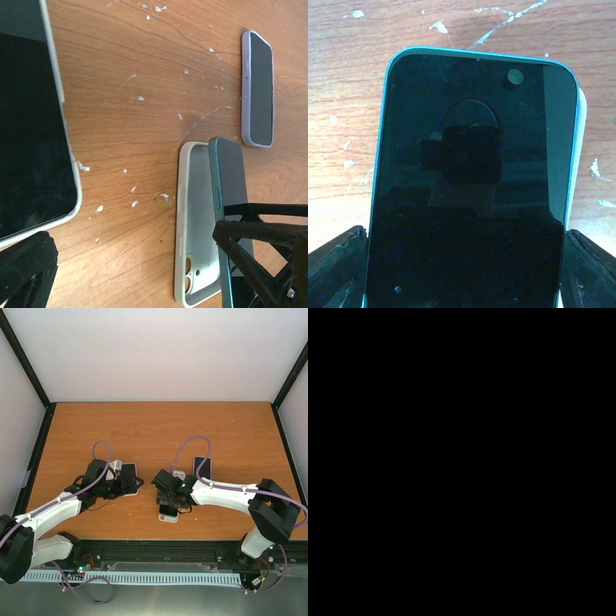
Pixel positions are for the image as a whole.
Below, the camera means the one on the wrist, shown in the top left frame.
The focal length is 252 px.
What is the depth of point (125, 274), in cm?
18.8
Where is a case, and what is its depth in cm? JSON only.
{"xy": [191, 218], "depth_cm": 23.9}
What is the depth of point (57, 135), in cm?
14.2
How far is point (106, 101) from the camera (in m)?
0.179
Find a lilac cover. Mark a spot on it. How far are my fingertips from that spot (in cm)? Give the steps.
Where the fingertips would meet: pixel (173, 246), depth: about 9.5 cm
Lilac cover: pixel (260, 90), depth: about 33.8 cm
Ahead = object depth - fingertip depth = 33.8 - 9.5 = 24.3 cm
Right of the fingertips: about 12.1 cm
Down from the fingertips: about -12.1 cm
Straight-line distance = sqrt(ahead^2 + right^2 + down^2) = sqrt(24.3^2 + 12.1^2 + (-12.1)^2) = 29.7 cm
